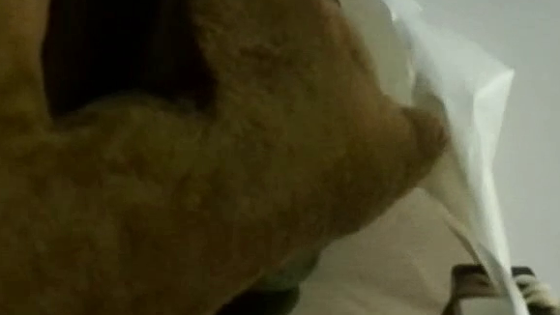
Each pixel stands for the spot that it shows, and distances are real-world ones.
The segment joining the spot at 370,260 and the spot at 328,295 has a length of 1.6 cm.
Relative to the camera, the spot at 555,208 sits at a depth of 22.0 cm.
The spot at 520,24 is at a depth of 21.2 cm.
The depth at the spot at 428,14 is 21.8 cm.
